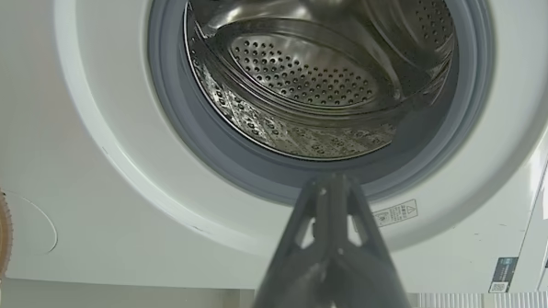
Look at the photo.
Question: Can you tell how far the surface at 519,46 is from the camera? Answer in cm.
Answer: The camera sees the surface at 519,46 at a depth of 41.0 cm.

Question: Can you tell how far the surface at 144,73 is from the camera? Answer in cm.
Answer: The camera sees the surface at 144,73 at a depth of 49.4 cm.

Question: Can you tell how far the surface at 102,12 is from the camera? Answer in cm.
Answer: The camera sees the surface at 102,12 at a depth of 46.4 cm.

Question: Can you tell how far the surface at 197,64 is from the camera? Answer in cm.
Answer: The camera sees the surface at 197,64 at a depth of 52.1 cm.

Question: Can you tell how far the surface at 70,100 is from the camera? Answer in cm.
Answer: The camera sees the surface at 70,100 at a depth of 50.5 cm.

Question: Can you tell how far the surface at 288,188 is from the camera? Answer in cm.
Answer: The camera sees the surface at 288,188 at a depth of 55.2 cm.

